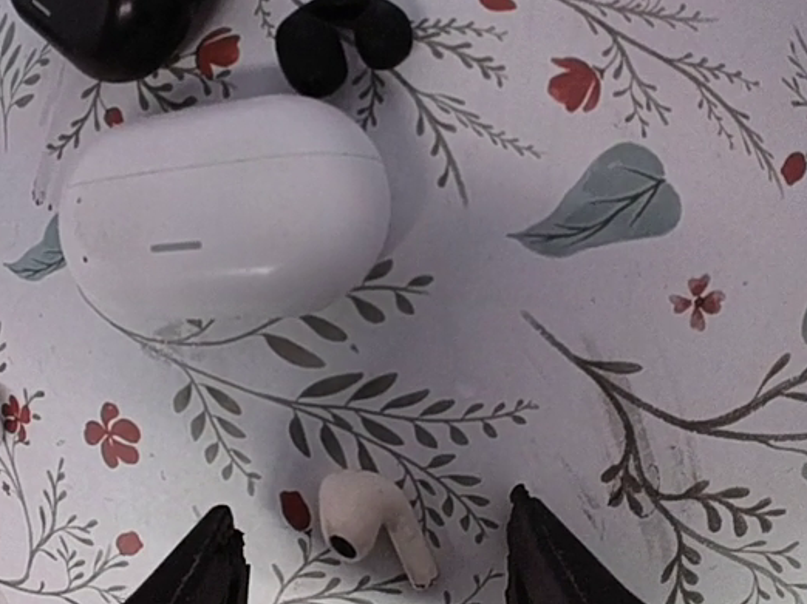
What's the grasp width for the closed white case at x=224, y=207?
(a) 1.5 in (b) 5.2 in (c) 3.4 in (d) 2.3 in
(a)
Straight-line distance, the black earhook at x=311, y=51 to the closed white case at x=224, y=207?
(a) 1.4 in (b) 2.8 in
(a)
